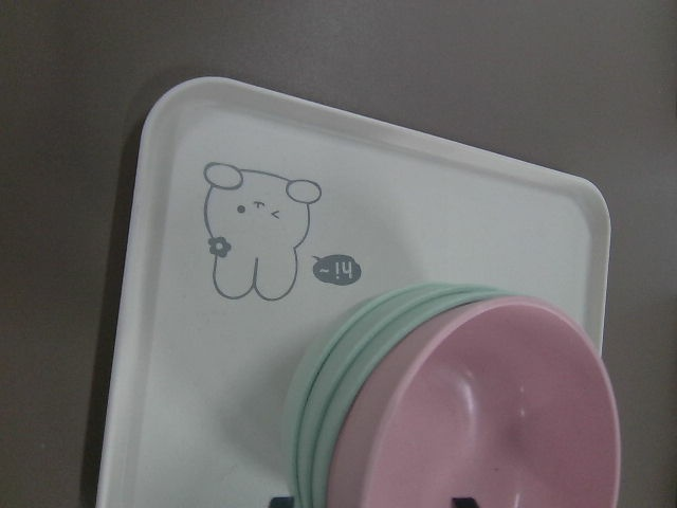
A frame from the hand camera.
Q1. Does the camera see point (69,314) from a shorter distance than point (451,273)?
A1. Yes.

Q2. How far would I have to move to get from point (451,273) to point (372,83) in a straight line?
A2. About 0.119 m.

Q3. How far is point (372,83) from me, looking through this camera?
A3. About 0.271 m.

Q4. How far does point (450,184) lie from the point of view of this shot?
A4. About 0.294 m.

Q5. I want to know how far point (336,125) is from the camera.
A5. About 0.257 m.

Q6. Which is nearest the camera out of point (409,258) and point (501,472)?
A6. Point (501,472).

Q7. Please compute the straight-line distance between point (409,258) and point (450,184).
A7. About 0.053 m.

Q8. Let me check the distance from point (501,472) to point (336,125).
A8. About 0.194 m.

